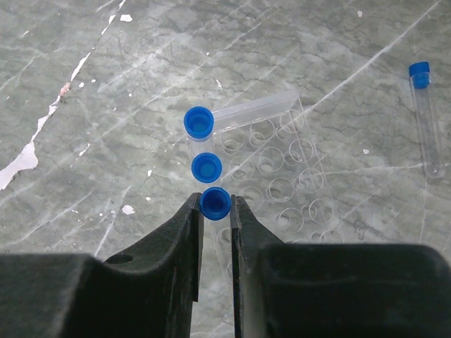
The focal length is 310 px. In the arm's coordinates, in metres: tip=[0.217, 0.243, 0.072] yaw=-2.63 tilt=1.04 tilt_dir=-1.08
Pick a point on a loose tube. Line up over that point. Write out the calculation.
Loose tube: pixel (429, 127)
Spot straight below the gripper: (218, 204)
Error right in the picture ≈ 0.151 m
Error up in the picture ≈ 0.059 m
Picture right, in the arm's axes = (cos(yaw), sin(yaw)) = (cos(-2.63), sin(-2.63)) = (-0.872, -0.490)
Picture up, in the arm's axes = (-sin(yaw), cos(yaw)) = (0.490, -0.872)
Move = error right × picture right + error up × picture up = 0.151 × (-0.872, -0.490) + 0.059 × (0.490, -0.872) = (-0.103, -0.125) m
Target = tip + move = (0.217, 0.243) + (-0.103, -0.125) = (0.114, 0.118) m
Distance to move = √((-0.103)² + (-0.125)²) = 0.162 m
Lined up already (within 0.02 m)? 0.162 ≥ 0.02, so no
